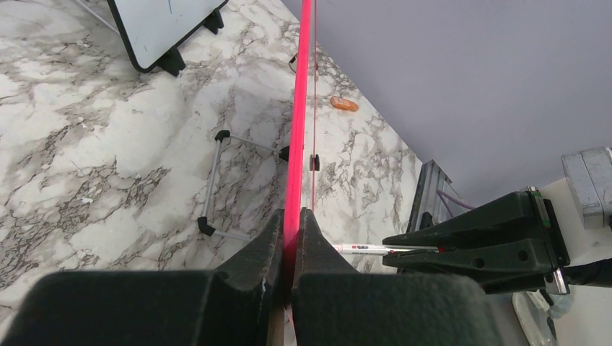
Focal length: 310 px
From the camera, the spot at column 267, row 100 is more distant than the spot at column 99, row 134 by 8.3 in.
From the camera, the spot at column 587, row 88 is more distant than the spot at column 250, row 231 by 9.5 in.
Seen from the camera, the spot at column 312, row 86 lies at a depth of 26.1 in.
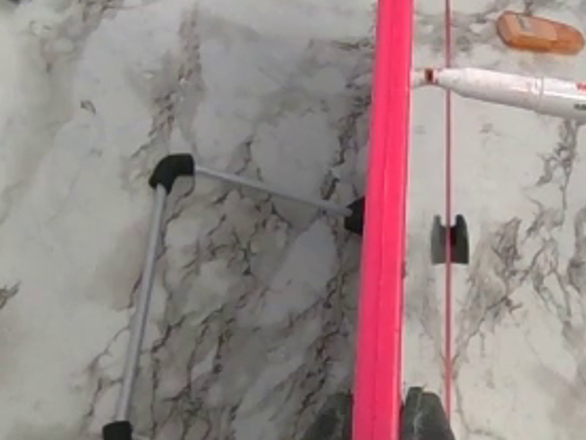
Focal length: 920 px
From the camera, the spot at column 342, row 64 is more distant than the spot at column 211, row 241 by 4.4 in.
Seen from the camera, the spot at column 476, row 402 lies at a depth of 18.5 in.
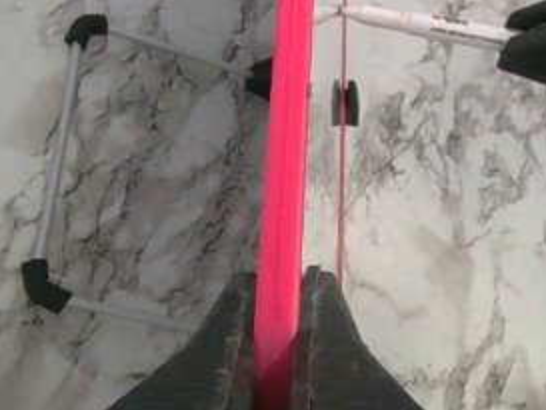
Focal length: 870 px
From the camera, the spot at column 399, row 111 is more distant than the spot at column 313, row 353 by 18.2 in.
Seen from the camera, the spot at column 465, row 61 lies at a depth of 25.0 in.
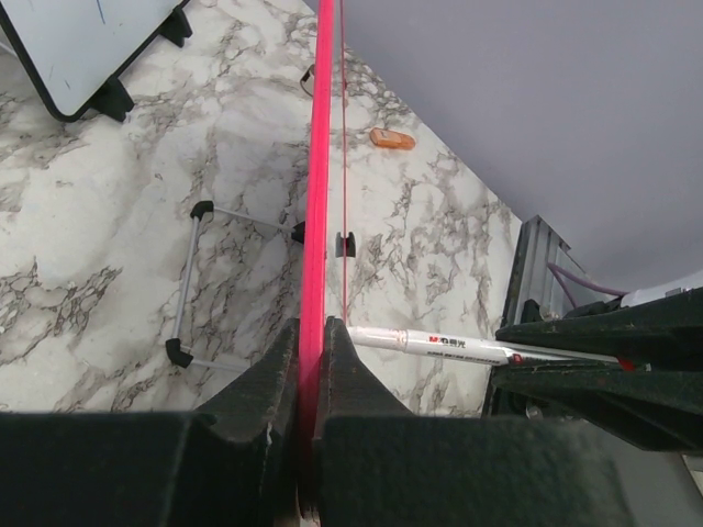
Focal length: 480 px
From the camera, the spot at column 278, row 111 is more distant than the spot at column 169, row 270 by 7.3 in.
Seen from the camera, the spot at column 214, row 102 lies at a depth of 20.2 in.
